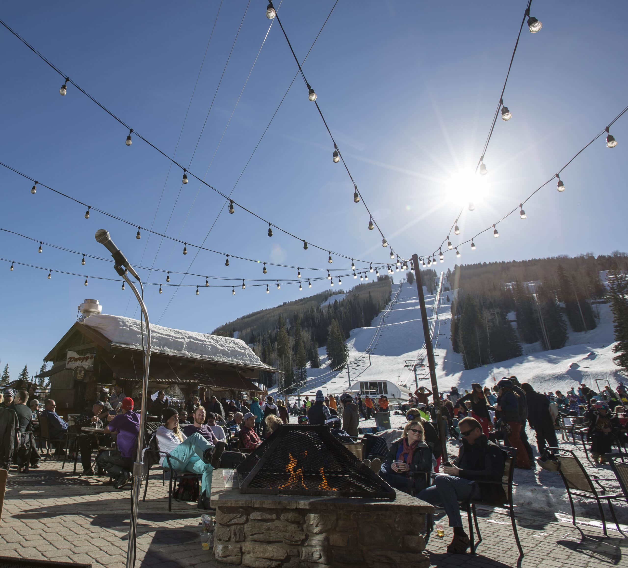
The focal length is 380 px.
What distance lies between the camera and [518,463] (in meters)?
7.34

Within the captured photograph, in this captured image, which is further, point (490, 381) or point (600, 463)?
point (490, 381)

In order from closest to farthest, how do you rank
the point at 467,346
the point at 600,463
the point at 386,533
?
the point at 386,533 < the point at 600,463 < the point at 467,346

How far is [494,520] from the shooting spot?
16.4ft

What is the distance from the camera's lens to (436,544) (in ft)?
13.3

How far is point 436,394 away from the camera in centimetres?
896

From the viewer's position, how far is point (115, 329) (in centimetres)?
1367

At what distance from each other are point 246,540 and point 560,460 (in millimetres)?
4024

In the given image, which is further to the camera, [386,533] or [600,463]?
[600,463]

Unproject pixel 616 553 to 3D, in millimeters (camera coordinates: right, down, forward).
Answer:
(2957, 2632, 3678)

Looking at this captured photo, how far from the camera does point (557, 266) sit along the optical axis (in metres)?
77.1

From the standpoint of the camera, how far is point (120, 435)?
19.4ft

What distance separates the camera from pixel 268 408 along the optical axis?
1072cm

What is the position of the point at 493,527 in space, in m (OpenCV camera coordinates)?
(2.24, 3.02, 4.68)

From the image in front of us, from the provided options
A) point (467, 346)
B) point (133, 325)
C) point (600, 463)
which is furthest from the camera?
point (467, 346)

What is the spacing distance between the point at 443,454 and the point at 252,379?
39.3 ft

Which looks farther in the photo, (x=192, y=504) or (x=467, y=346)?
(x=467, y=346)

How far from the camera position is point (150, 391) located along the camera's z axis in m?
14.8

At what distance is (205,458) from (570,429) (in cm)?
1226

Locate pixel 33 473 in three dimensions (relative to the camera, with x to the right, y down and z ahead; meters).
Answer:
(-5.18, 3.49, 6.95)

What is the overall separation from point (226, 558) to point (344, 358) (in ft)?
224

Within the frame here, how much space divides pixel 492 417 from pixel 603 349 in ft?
119

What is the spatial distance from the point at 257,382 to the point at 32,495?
14844 mm
